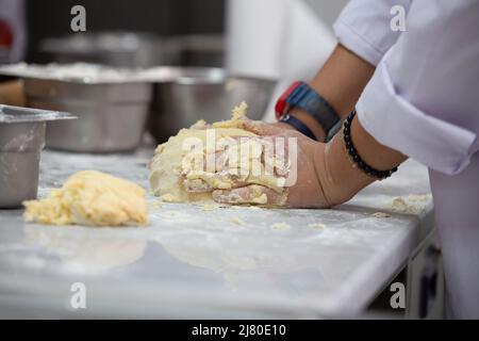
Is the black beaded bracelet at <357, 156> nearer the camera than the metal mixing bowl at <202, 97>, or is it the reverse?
the black beaded bracelet
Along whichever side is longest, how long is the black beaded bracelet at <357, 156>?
0.3 feet
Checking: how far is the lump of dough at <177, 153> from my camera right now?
4.9 feet
